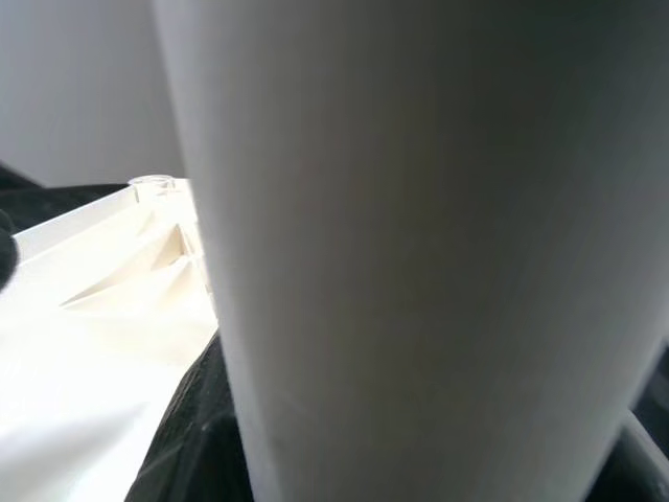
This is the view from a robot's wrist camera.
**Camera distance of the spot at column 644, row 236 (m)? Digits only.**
0.056

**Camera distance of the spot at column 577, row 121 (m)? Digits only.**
0.047

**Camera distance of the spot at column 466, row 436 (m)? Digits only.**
0.065

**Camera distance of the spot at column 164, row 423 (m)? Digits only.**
0.066

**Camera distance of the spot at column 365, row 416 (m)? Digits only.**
0.064

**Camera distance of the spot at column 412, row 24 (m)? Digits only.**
0.045

